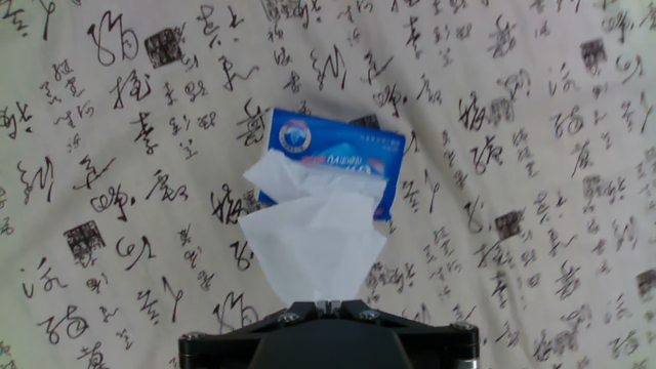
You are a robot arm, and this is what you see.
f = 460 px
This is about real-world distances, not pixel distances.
distance from point <196, 325> to point <626, 23> is roughly 23.4 inches
Point <467, 81> lies at roughly 20.1 inches from the camera.
Of point <90, 203> and point <513, 293>, the one with the larger depth is point <513, 293>.
Seen from the camera, point <406, 131> lies at a depth of 19.8 inches.
Seen from the camera, point <626, 23> lies at a depth of 21.3 inches.
The camera depth at point <196, 325> is 19.0 inches.
The z-distance from the camera to point <468, 135> is 20.4 inches.
